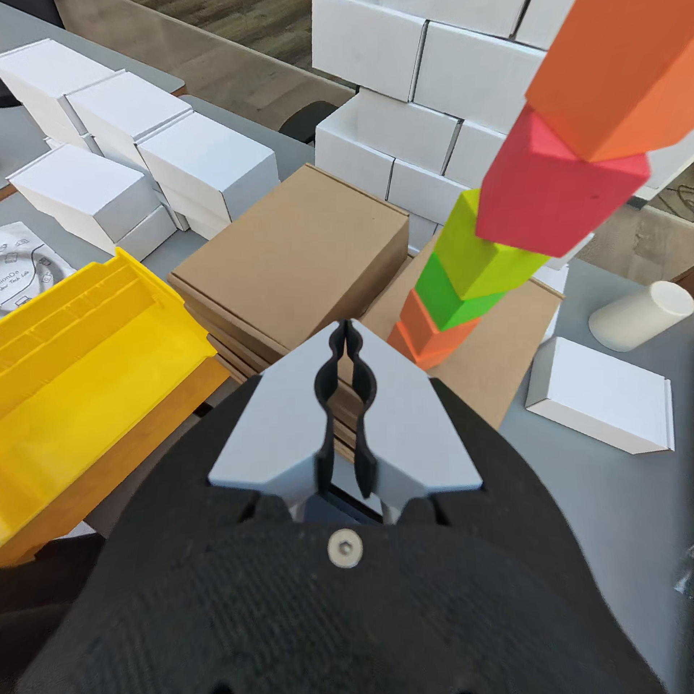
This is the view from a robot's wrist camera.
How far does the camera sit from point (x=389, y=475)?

6.9 centimetres

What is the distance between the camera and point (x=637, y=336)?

44.7 centimetres

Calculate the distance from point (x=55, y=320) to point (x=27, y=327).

2.6 centimetres

